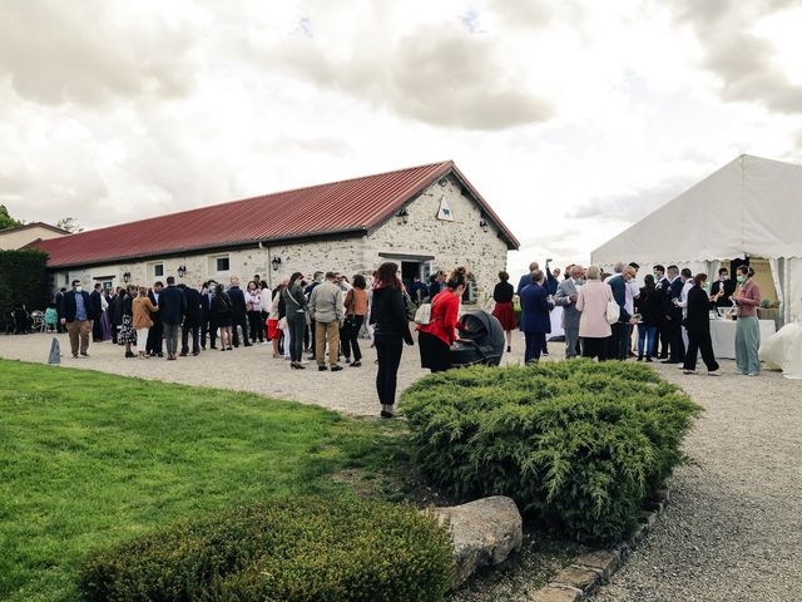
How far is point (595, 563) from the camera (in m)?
3.703
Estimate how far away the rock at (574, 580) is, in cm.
346.9
